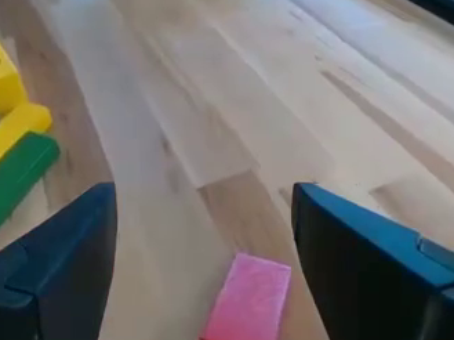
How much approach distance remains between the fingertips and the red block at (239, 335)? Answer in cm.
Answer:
4.7 centimeters.
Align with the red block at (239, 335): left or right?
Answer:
Right.
